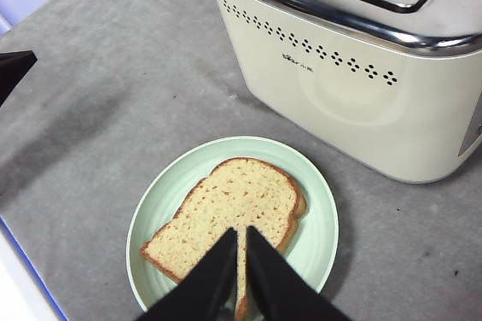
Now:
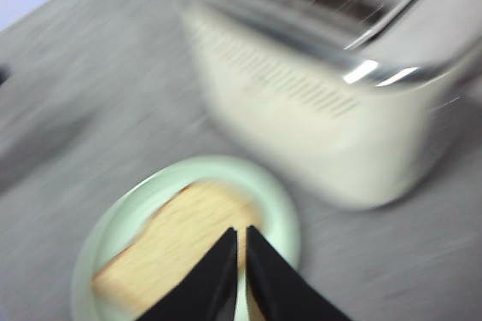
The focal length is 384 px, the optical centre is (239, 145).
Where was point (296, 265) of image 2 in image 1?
[340, 245]
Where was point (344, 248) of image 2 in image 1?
[392, 228]
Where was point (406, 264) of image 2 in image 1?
[461, 245]
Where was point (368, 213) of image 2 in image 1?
[419, 190]
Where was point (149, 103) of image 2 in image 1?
[185, 78]
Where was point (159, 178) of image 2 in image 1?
[197, 154]
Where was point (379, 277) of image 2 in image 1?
[430, 258]
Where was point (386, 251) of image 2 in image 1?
[438, 231]
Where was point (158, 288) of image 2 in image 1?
hidden
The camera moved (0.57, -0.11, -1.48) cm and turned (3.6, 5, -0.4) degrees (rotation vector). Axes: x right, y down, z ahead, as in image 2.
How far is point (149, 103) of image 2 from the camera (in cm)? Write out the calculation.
In image 1: (185, 78)
Lens distortion: small
With the camera's turn undone = (185, 78) rotated by (-3.6, -5, 0.4) degrees = (151, 101)
Parallax in x = 151 - 149 = 2 px, too small to triangulate
Depth by eye ≈ 52.7 cm
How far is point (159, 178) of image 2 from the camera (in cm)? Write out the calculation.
In image 1: (197, 154)
Lens distortion: small
With the camera's turn undone = (197, 154) rotated by (-3.6, -5, 0.4) degrees = (162, 178)
Parallax in x = 162 - 159 = 3 px, too small to triangulate
Depth by eye ≈ 42.3 cm
